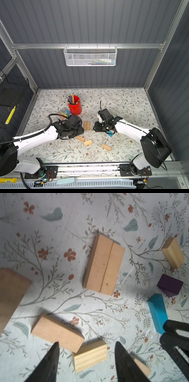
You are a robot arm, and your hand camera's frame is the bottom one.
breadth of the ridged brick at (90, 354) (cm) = 3
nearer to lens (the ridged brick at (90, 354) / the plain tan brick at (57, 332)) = plain tan brick
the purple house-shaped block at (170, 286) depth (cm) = 23
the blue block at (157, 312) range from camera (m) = 0.23
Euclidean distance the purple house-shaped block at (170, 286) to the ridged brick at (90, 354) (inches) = 8
